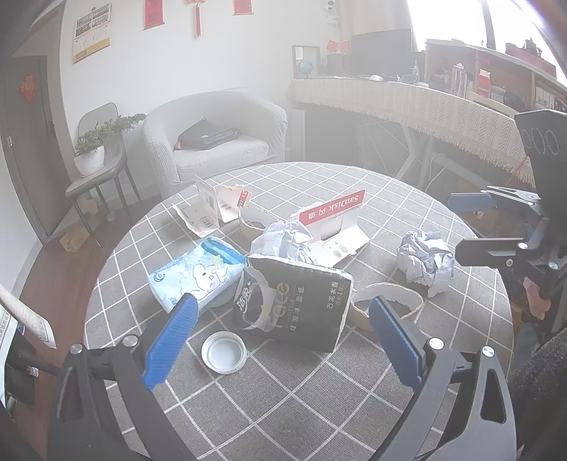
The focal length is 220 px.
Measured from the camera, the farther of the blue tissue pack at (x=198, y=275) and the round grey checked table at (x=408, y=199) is the round grey checked table.
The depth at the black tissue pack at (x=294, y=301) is 12.9 centimeters.
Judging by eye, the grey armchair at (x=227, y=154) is 97.1 centimeters from the camera.
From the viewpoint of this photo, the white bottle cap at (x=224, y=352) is 13.5 centimeters away.
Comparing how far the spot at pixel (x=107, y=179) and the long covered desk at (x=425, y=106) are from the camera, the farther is the spot at pixel (x=107, y=179).
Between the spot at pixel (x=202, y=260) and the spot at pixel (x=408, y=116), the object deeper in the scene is the spot at pixel (x=408, y=116).
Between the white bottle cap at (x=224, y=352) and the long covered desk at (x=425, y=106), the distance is 92.1 centimeters.
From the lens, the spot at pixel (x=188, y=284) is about 15.1 centimeters away.
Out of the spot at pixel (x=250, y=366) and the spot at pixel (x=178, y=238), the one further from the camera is the spot at pixel (x=178, y=238).
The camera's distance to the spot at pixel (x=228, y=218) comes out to 25.8 centimeters.
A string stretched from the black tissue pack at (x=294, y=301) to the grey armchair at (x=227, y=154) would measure 98.0 centimeters.
